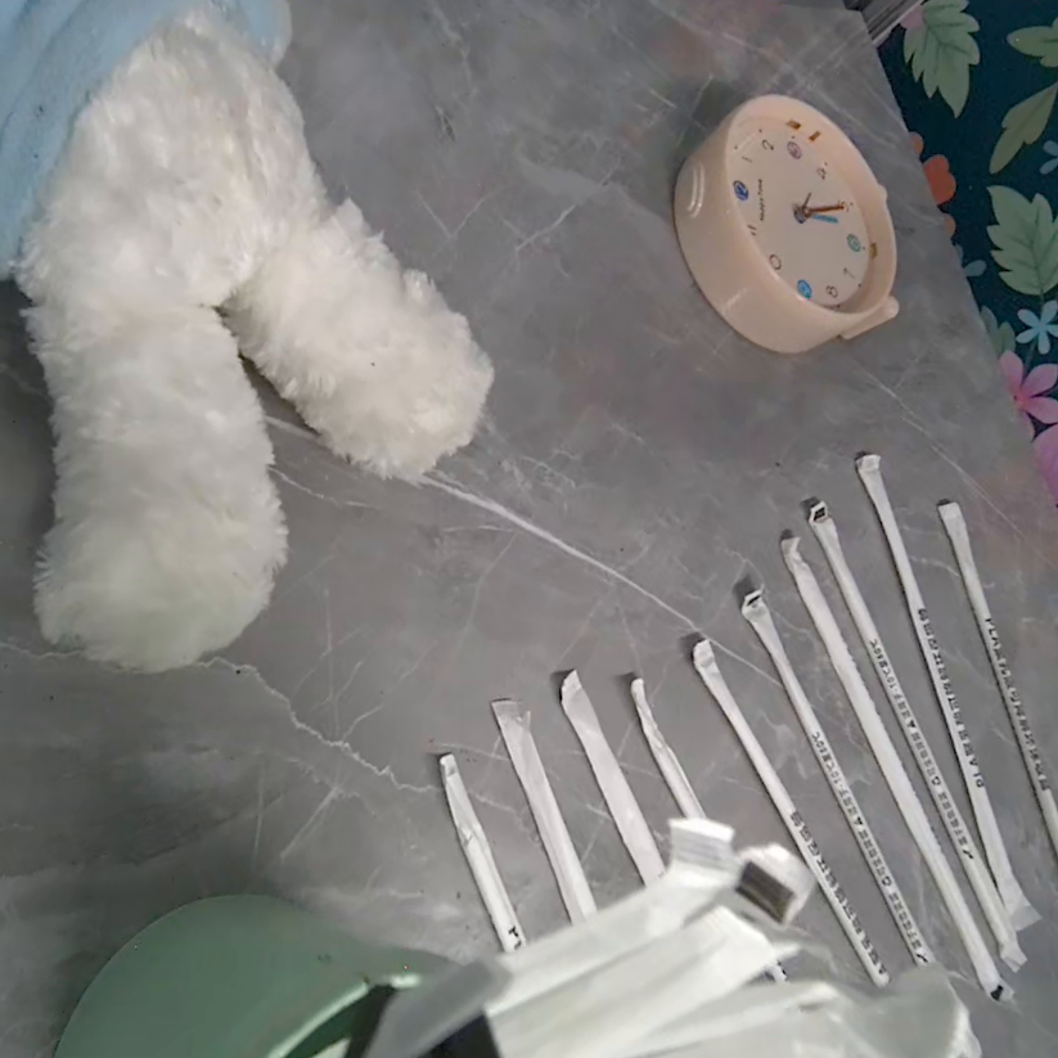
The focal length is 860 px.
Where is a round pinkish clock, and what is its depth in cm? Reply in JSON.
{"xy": [786, 217], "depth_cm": 45.6}
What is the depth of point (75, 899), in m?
0.264
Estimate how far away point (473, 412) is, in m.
0.320
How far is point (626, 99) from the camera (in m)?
0.469
